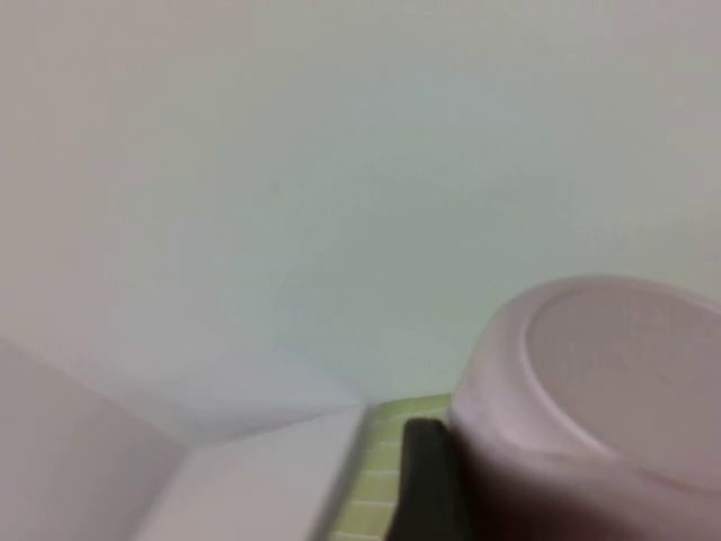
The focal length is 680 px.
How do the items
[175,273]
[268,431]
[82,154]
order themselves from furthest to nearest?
[268,431]
[175,273]
[82,154]

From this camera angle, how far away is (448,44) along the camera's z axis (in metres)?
0.423

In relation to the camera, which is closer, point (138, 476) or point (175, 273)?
point (175, 273)

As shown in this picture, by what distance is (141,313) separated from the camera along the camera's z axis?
87.3 centimetres

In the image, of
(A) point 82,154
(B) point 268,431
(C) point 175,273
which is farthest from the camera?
(B) point 268,431

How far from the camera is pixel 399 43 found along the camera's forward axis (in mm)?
437

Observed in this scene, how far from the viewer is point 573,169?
47.4 centimetres

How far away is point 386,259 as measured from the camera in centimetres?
63.2

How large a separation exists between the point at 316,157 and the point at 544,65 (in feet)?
0.670

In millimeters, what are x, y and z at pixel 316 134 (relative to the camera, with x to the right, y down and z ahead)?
(-28, -114, 533)

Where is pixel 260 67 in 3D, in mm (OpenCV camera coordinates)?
(-66, -154, 495)

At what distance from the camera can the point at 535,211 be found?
1.704 ft

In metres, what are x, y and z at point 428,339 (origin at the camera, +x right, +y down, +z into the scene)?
(0.082, 0.064, 0.724)

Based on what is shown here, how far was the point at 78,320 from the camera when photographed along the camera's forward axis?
940 millimetres

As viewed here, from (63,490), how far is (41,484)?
36mm

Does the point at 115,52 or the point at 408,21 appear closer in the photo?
the point at 408,21

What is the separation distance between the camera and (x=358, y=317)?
0.727 meters

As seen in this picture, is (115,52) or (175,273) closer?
(115,52)

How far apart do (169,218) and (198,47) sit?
22.7 centimetres

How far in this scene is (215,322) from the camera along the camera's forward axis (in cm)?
83.7

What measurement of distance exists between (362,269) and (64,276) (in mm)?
414

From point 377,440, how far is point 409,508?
78.2 cm

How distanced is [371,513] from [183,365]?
0.355m
